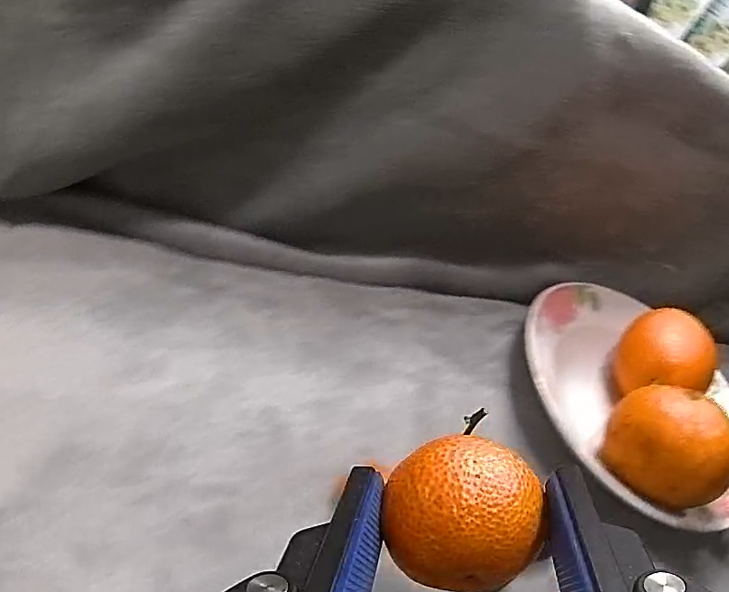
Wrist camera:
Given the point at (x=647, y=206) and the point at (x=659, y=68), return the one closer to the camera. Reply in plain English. The closer one is the point at (x=659, y=68).
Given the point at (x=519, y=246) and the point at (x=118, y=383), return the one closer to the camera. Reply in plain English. The closer one is the point at (x=118, y=383).
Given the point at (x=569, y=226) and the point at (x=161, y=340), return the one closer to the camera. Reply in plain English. The closer one is the point at (x=161, y=340).
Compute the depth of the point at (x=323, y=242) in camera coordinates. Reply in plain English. Maybe 30.7 centimetres.
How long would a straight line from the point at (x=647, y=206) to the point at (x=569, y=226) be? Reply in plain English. Around 5.3 centimetres.
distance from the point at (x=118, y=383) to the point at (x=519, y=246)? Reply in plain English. Around 23.8 centimetres.
